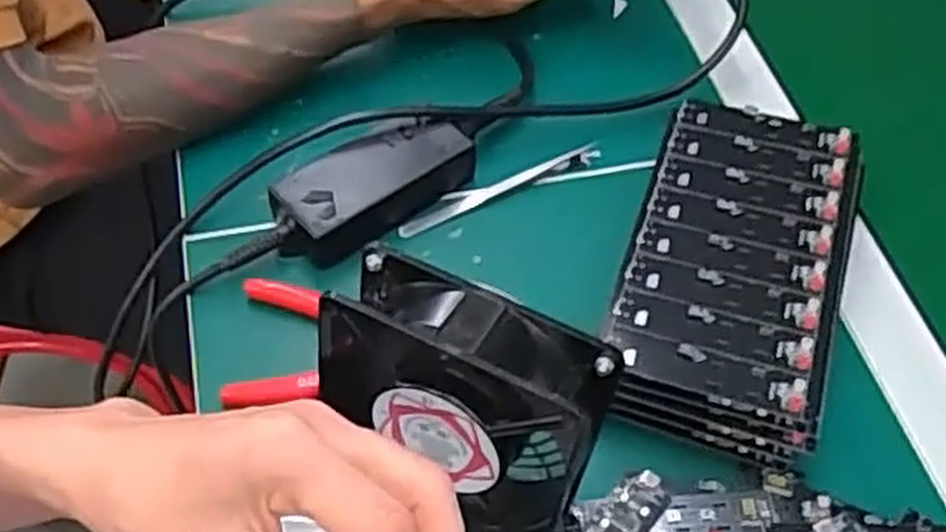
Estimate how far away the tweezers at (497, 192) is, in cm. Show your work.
Opposite edges: (398, 230), (596, 147)
Real size across the line of sight: about 12.8 cm
Size in the image = sqrt((596 - 398)^2 + (230 - 147)^2) = 215 px
Focal length: about 930 px
Distance = focal length * real size / size in the image = 930 * 12.8 / 215 = 55.4 cm
